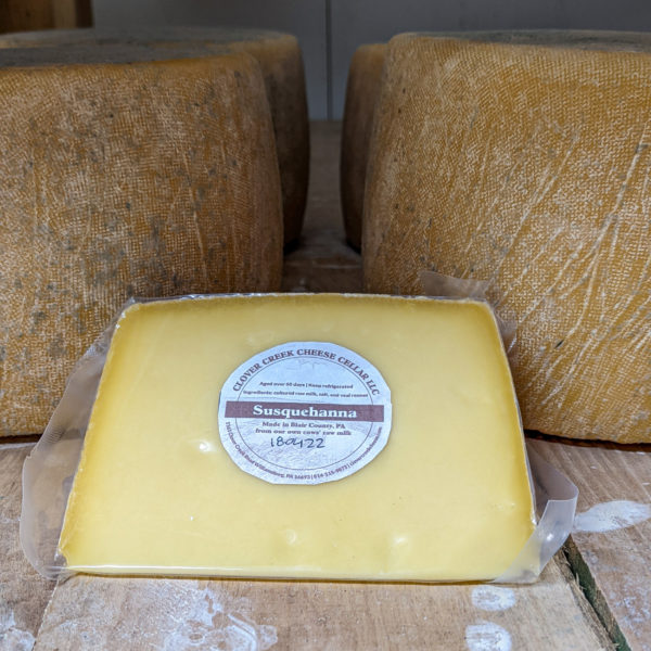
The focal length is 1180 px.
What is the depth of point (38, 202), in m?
0.416
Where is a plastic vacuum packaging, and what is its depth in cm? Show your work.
Pixel: (294, 445)
Opposite edges: (34, 449), (572, 484)
Size in pixels = sqrt((572 - 34)^2 + (484 - 449)^2) = 539 px
Physical size ≈ 17.6 cm
Depth = focal length * physical size / size in pixels = 1180 * 17.6 / 539 = 38.5 cm
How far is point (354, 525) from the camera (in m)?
0.373
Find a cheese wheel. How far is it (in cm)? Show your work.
Pixel: (358, 135)
Opposite edges: (349, 243), (367, 46)
Size in pixels = sqrt((367 - 349)^2 + (243 - 46)^2) = 198 px
Physical size ≈ 11.2 cm
Depth = focal length * physical size / size in pixels = 1180 * 11.2 / 198 = 66.7 cm
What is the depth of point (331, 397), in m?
0.394
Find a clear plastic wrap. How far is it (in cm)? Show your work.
Pixel: (68, 448)
Opposite edges: (25, 461), (572, 518)
Size in pixels = sqrt((572 - 25)^2 + (518 - 461)^2) = 550 px
Physical size ≈ 18.8 cm
Depth = focal length * physical size / size in pixels = 1180 * 18.8 / 550 = 40.3 cm
